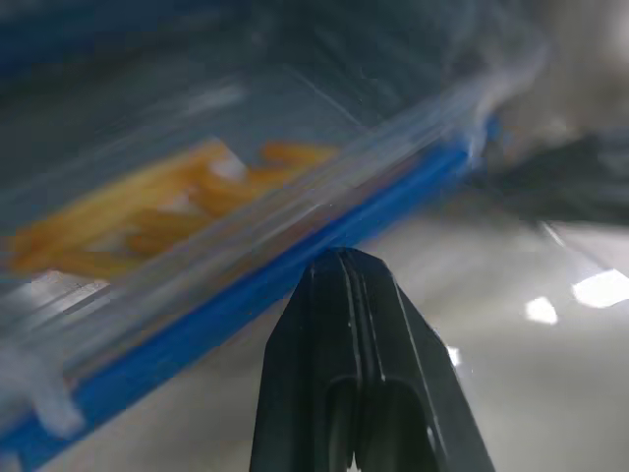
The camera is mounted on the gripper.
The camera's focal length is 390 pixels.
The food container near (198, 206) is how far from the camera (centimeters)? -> 14.3 centimeters
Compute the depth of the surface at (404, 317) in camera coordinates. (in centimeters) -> 6.7 centimeters
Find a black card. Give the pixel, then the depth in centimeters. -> I can't see the black card here.
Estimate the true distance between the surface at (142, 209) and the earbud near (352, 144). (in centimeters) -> This image doesn't seem to have an earbud in it.
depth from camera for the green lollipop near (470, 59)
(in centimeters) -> I can't find the green lollipop in this picture.
